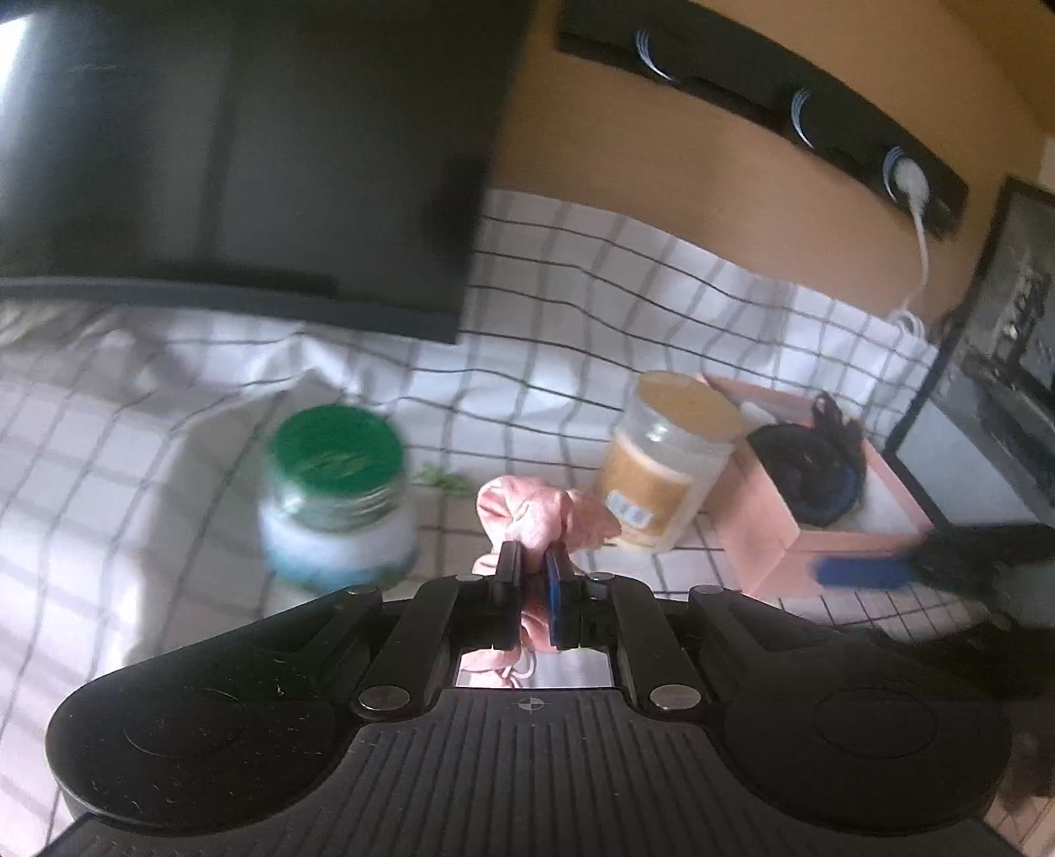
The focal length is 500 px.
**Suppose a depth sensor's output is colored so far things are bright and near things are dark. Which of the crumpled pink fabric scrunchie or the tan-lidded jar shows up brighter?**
the tan-lidded jar

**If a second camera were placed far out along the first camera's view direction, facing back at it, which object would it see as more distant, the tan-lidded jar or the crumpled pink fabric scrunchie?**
the crumpled pink fabric scrunchie

